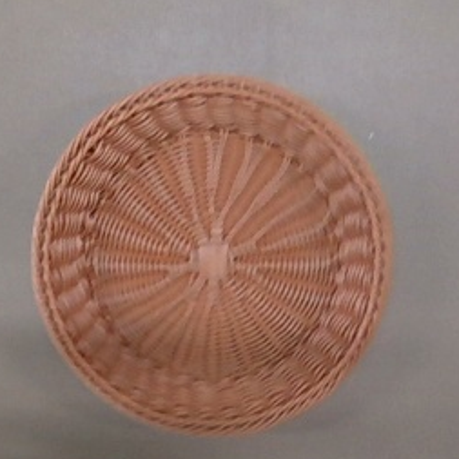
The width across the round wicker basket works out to 288 millimeters.
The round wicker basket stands 56 millimeters high.
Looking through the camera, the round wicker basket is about 613 millimeters away.
